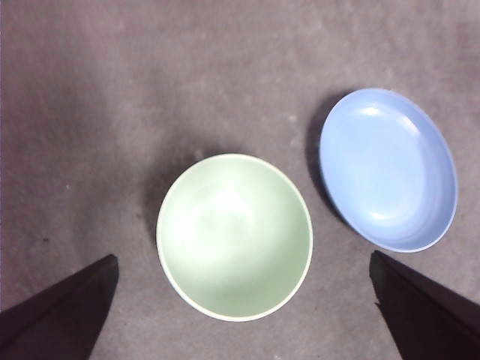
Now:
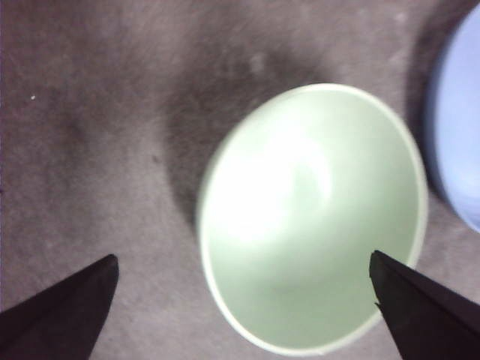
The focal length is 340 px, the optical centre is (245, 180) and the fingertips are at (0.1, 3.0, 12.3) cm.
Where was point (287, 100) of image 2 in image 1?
[206, 165]
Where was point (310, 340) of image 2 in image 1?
[253, 311]
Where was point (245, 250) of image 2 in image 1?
[198, 265]
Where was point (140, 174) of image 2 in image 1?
[129, 225]
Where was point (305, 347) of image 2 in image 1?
[248, 315]
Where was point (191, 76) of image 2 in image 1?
[158, 166]
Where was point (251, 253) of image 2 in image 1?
[203, 266]
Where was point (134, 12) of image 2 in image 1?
[123, 136]
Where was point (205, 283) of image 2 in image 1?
[174, 291]
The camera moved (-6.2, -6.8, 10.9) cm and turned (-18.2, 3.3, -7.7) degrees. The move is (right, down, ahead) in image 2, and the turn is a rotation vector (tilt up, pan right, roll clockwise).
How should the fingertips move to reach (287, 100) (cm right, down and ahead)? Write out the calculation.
In image 1: (206, 165)
Lens distortion: small
Corrected for the turn = (206, 165) rotated by (18.2, -3.3, 7.7) degrees = (193, 44)
Parallax in x = 193 - 287 = -94 px
Pixels from centre = 193 - 245 = -52 px
Depth = (focal length × move right - pixels from centre × move ahead) / parallax = (340 × (-6.2) - (-52) × 10.9) / (-94) = (-2108 - (-566.8)) / (-94) = -1541.2 / (-94) = 16.4 cm
Right of the camera = (x - centre x) × depth / focal length = (287 - 245) × 16.4 / 340 = 2.0 cm
Down from the camera = (y - centre y) × depth / focal length = (100 - 180) × 16.4 / 340 = -3.9 cm
Offset = (right, down, depth) - fingertips = (2.0, -3.9, 16.4) - (0.1, 3.0, 12.3) = (1.9, -6.9, 4.1) cm
Between the fingers? no
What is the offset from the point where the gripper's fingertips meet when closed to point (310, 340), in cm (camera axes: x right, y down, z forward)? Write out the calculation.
In image 1: (253, 311)
Lens distortion: small
Corrected for the turn = (253, 311) rotated by (18.2, -3.3, 7.7) degrees = (224, 196)
Parallax in y = 196 - 340 = -144 px
Pixels from centre = 196 - 180 = 16 px
Depth = (focal length × move down - pixels from centre × move ahead) / parallax = (340 × (-6.8) - 16 × 10.9) / (-144) = (-2312 - 174.4) / (-144) = -2486.4 / (-144) = 17.3 cm
Right of the camera = (x - centre x) × depth / focal length = (310 - 245) × 17.3 / 340 = 3.3 cm
Down from the camera = (y - centre y) × depth / focal length = (340 - 180) × 17.3 / 340 = 8.1 cm
Offset = (right, down, depth) - fingertips = (3.3, 8.1, 17.3) - (0.1, 3.0, 12.3) = (3.2, 5.1, 5.0) cm
Between the fingers? no
